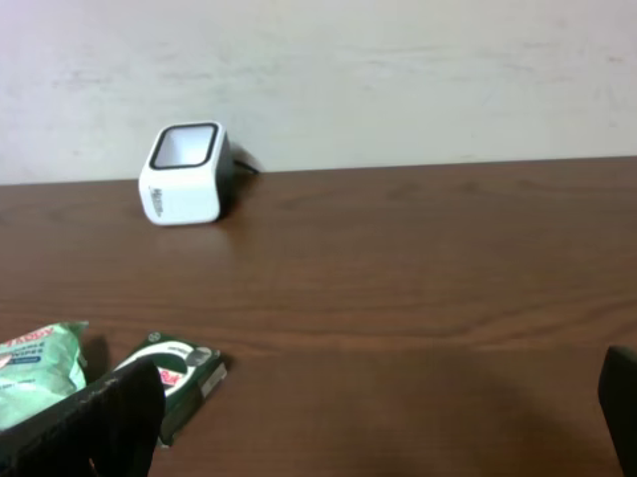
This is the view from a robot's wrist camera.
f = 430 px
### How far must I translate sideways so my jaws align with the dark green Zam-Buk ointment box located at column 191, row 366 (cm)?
left: 12.0

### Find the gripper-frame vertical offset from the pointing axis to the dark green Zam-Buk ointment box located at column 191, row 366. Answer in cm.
down: 12.5

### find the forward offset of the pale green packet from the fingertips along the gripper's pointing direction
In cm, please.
13.7

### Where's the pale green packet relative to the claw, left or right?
left

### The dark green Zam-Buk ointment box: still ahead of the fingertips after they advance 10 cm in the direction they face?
yep

